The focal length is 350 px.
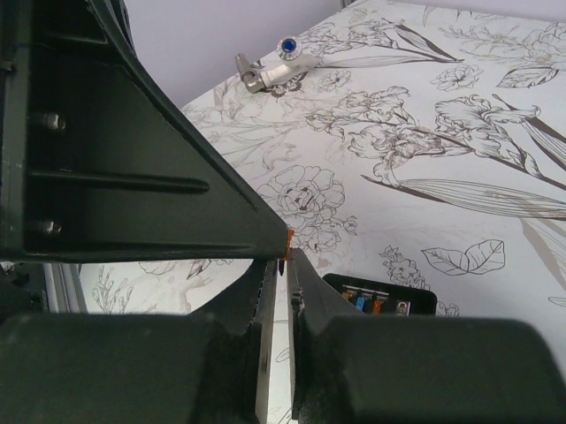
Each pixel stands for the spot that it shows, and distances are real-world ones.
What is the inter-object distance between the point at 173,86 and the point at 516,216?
1.922 feet

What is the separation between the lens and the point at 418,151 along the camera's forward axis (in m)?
0.390

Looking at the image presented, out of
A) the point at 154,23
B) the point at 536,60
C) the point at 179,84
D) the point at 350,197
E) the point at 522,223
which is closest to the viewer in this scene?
the point at 522,223

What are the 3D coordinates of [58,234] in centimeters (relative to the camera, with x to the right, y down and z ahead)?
(-6.7, 0.6, 10.1)

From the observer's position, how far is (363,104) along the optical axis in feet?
1.563

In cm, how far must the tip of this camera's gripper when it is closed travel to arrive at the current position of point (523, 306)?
21.9

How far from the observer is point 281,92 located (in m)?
0.563

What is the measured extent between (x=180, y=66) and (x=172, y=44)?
3.9 cm

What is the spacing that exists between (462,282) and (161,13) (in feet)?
1.961

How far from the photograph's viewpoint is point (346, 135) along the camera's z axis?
0.446 m

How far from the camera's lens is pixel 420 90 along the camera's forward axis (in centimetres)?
46.0

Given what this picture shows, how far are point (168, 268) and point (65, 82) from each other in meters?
0.311

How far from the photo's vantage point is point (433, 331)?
34 millimetres

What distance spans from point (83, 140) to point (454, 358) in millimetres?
111

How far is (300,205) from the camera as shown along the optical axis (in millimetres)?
392

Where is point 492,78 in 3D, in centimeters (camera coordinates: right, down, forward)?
(26.0, -17.1, 43.3)

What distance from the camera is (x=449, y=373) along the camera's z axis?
0.103ft

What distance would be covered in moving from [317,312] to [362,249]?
0.850ft

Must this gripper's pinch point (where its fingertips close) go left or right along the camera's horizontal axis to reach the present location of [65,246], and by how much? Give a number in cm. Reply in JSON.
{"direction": "left", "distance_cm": 5.8}

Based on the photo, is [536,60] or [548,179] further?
[536,60]

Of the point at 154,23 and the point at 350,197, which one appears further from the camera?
the point at 154,23

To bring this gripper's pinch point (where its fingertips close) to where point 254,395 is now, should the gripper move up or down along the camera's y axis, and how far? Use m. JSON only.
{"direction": "down", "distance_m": 0.017}

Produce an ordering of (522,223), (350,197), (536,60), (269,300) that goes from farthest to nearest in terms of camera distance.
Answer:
1. (536,60)
2. (350,197)
3. (522,223)
4. (269,300)

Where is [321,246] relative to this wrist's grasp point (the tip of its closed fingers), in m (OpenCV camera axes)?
(0.041, 0.015, 0.198)

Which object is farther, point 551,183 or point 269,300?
point 551,183

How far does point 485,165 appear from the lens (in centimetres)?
35.1

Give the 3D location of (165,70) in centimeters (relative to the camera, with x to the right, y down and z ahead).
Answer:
(-21.6, -25.9, 62.2)
